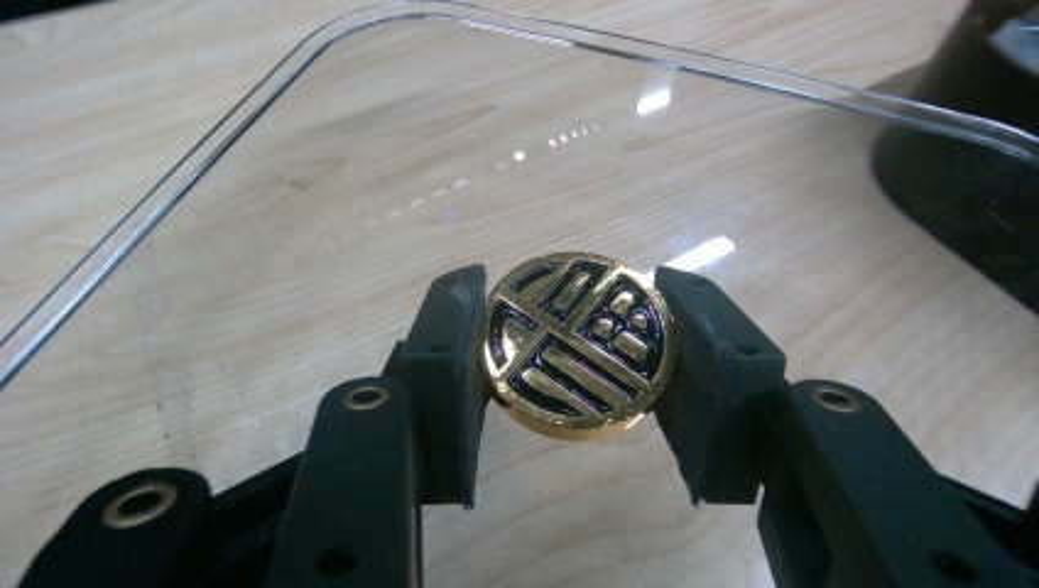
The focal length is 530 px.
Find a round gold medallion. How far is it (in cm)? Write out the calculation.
Position in the image: (579, 336)
Endpoints: (578, 253), (578, 437)
Apparent size = 437 − 253 = 184 px
Actual size ≈ 3.3 cm
Depth = focal length × actual size / apparent size = 530 × 3.3 / 184 = 9.5 cm
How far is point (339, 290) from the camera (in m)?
0.189
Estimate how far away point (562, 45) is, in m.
0.277
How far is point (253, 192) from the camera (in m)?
0.217
